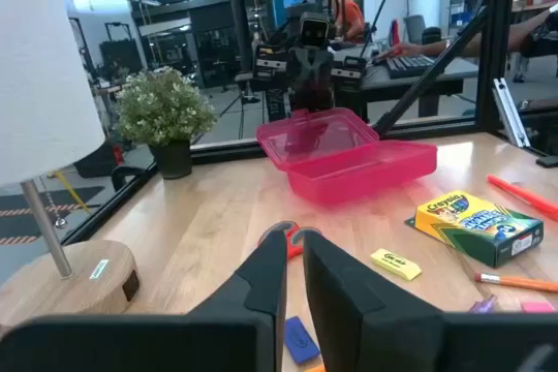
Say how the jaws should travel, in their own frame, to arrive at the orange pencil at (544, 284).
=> 23.3 cm to the right, 12.2 cm down and 14.8 cm forward, gripper frame.
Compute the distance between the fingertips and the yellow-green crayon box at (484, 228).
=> roughly 31.9 cm
